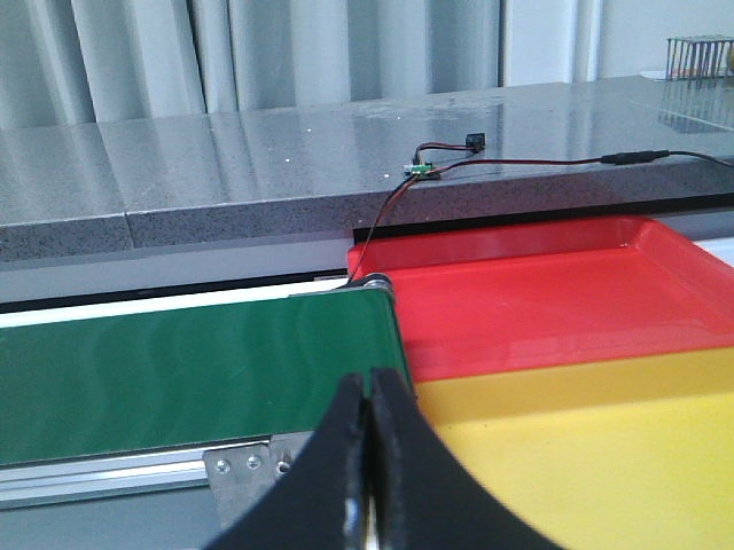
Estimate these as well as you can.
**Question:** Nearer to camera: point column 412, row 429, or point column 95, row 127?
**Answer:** point column 412, row 429

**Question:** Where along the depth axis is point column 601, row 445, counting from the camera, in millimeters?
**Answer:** 354

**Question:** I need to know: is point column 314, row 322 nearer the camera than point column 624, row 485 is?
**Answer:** no

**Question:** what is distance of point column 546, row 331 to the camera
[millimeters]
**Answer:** 474

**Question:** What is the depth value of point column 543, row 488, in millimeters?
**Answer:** 326

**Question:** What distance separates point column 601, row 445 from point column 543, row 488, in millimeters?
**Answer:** 55

